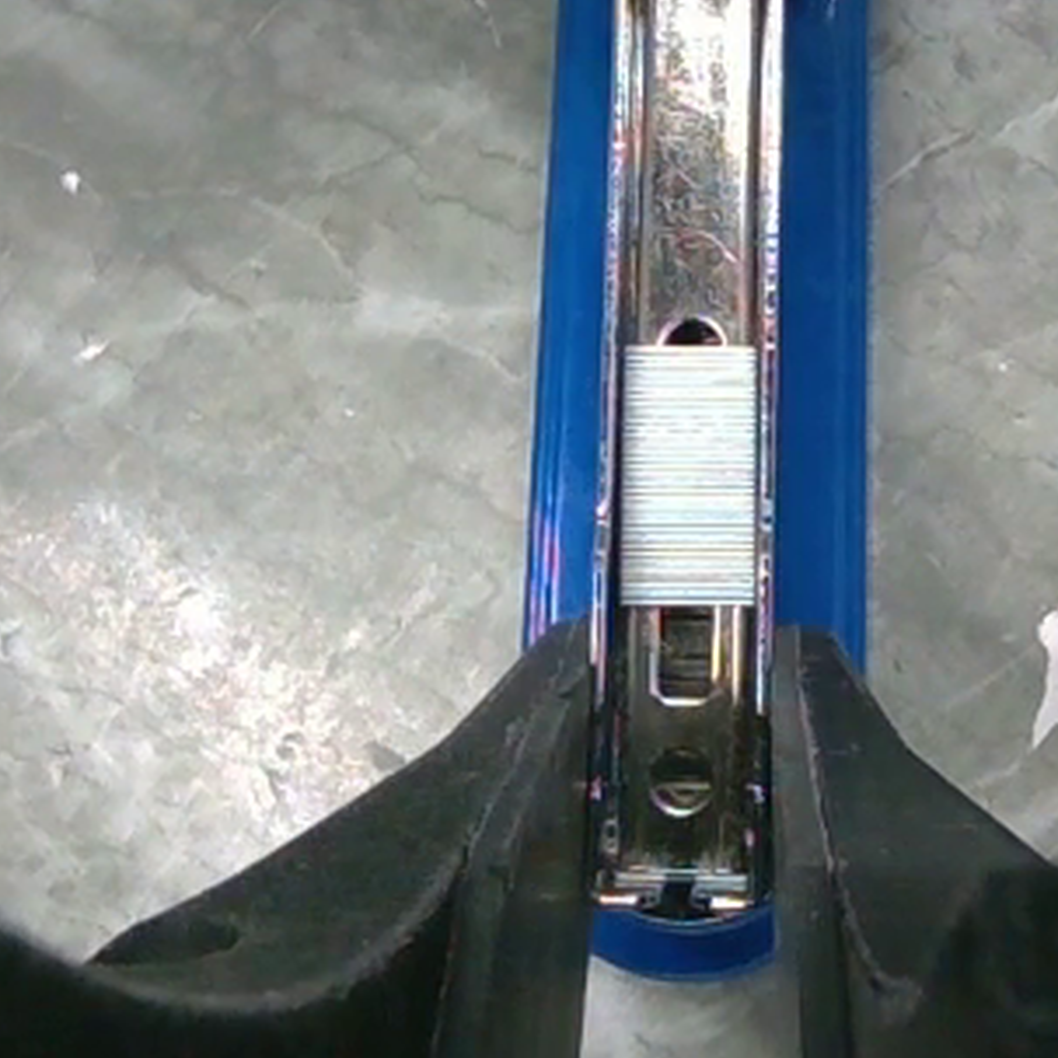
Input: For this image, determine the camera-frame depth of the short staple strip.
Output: about 14.1 cm
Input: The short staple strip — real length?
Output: about 2.4 cm
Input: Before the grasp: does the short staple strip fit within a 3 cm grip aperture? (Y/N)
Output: Y
